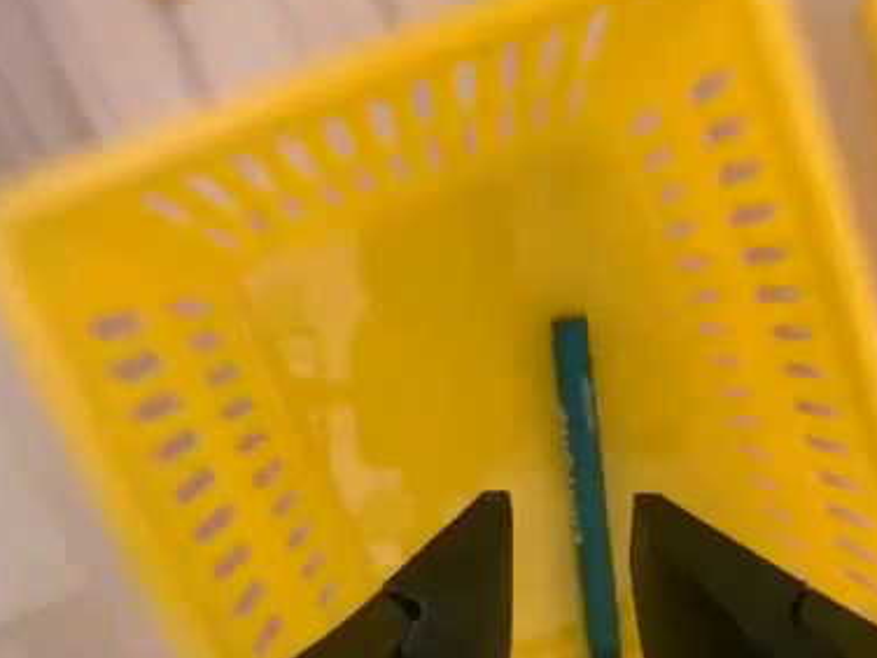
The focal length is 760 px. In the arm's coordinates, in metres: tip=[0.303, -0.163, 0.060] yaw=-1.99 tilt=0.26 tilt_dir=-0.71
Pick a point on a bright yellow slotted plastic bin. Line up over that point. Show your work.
Bright yellow slotted plastic bin: pixel (236, 437)
Where the gripper would land: (539, 450)
Gap right in the image ≈ -0.059 m
Gap up in the image ≈ 0.007 m
Image right, in the arm's axes = (cos(yaw), sin(yaw)) = (cos(-1.99), sin(-1.99)) = (-0.407, -0.913)
Image up, in the arm's axes = (-sin(yaw), cos(yaw)) = (0.913, -0.407)
Move = gap right · image right + gap up · image up = -0.059 · (-0.407, -0.913) + 0.007 · (0.913, -0.407) = (0.030, 0.051) m
Goal = tip + move = (0.303, -0.163) + (0.030, 0.051) = (0.333, -0.112) m
Distance to move = √(0.030² + 0.051²) = 0.059 m
Lined up before the move (within 0.02 m)? 0.059 ≥ 0.02, so no
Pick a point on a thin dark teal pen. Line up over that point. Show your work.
Thin dark teal pen: pixel (581, 493)
Where the gripper would land: (539, 450)
Gap right in the image ≈ 0.008 m
Gap up in the image ≈ -0.008 m
Image right, in the arm's axes = (cos(yaw), sin(yaw)) = (cos(-1.99), sin(-1.99)) = (-0.407, -0.913)
Image up, in the arm's axes = (-sin(yaw), cos(yaw)) = (0.913, -0.407)
Move = gap right · image right + gap up · image up = 0.008 · (-0.407, -0.913) + (-0.008) · (0.913, -0.407) = (-0.011, -0.004) m
Goal = tip + move = (0.303, -0.163) + (-0.011, -0.004) = (0.292, -0.167) m
Distance to move = √((-0.011)² + (-0.004)²) = 0.012 m
Lined up before the move (within 0.02 m)? 0.012 < 0.02, so yes
